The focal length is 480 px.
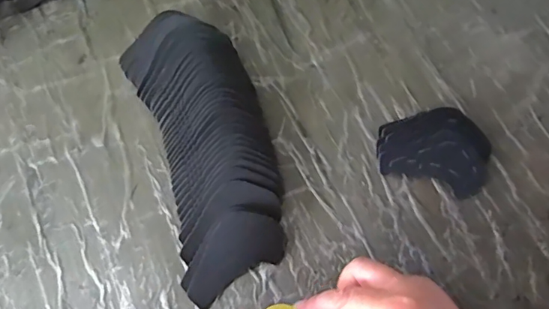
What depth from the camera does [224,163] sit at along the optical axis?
388 mm

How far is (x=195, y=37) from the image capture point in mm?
425

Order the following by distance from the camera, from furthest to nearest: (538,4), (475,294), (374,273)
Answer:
(538,4)
(475,294)
(374,273)

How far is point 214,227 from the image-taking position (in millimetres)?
379

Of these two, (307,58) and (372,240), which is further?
(307,58)

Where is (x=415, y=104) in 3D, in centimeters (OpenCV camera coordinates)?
(13.3, -4.7, 44.7)

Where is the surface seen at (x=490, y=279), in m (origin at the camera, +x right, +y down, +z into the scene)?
(0.174, 0.101, 0.391)

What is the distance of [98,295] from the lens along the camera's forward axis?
380 millimetres

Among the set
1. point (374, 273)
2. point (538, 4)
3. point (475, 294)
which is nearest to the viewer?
point (374, 273)

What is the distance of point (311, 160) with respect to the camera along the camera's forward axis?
42.5 cm

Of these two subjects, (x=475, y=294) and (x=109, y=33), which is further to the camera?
(x=109, y=33)

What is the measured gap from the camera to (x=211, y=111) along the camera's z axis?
1.318ft

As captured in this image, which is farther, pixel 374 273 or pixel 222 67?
pixel 222 67

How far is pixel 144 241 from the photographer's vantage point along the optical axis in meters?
0.396

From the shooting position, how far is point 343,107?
1.461 feet

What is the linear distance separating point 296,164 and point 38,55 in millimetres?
270

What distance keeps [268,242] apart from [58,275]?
17.0 centimetres

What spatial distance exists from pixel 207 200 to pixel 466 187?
221 millimetres

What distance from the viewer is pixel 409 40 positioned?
0.474 meters

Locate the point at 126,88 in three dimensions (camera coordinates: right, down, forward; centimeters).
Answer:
(-14.0, -6.2, 44.6)

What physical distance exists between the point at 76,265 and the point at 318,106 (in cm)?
24.9

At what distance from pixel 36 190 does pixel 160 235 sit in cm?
11.6

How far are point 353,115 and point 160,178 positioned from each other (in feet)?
0.603
